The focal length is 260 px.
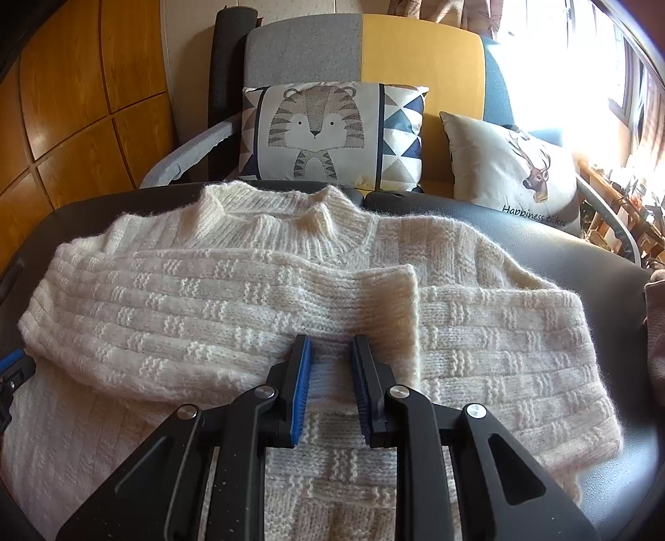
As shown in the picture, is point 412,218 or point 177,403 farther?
point 412,218

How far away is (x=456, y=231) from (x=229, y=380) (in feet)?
0.567

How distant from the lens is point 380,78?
21.46 inches

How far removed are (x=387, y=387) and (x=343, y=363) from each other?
0.032 meters

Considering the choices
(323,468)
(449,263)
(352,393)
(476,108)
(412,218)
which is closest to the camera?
(323,468)

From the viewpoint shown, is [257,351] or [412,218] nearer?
[257,351]

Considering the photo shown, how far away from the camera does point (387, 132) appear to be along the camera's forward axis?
0.537 m

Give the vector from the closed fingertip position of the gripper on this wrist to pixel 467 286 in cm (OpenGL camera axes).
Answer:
(8.0, 3.1, -0.4)

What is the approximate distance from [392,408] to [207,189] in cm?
20.9

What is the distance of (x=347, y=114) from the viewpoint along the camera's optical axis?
0.536m

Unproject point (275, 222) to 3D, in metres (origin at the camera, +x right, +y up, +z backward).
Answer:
(-0.041, 0.043, -0.192)

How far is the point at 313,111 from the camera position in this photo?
54.5 cm

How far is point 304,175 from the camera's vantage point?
2.019 ft

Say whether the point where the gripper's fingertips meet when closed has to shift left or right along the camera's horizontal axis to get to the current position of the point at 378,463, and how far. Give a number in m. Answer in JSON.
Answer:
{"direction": "right", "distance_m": 0.019}

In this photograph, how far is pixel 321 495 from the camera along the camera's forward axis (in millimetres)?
73

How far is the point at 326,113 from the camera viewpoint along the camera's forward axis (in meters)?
0.543

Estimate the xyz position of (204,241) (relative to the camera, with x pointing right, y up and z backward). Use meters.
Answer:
(-0.098, 0.028, -0.183)

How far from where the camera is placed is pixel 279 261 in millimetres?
140

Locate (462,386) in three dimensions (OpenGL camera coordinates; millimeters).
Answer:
(63, -51, -100)

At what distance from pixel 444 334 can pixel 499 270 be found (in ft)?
0.268

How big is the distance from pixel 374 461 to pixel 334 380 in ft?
0.131

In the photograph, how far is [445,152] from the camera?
600 millimetres

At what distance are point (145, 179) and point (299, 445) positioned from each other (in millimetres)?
555

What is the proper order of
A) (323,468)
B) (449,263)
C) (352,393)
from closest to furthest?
(323,468) < (352,393) < (449,263)

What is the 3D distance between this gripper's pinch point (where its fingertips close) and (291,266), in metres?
0.048

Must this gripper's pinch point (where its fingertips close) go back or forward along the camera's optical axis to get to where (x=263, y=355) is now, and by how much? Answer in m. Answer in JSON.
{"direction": "back", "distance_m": 0.021}

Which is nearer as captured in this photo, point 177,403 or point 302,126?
point 177,403
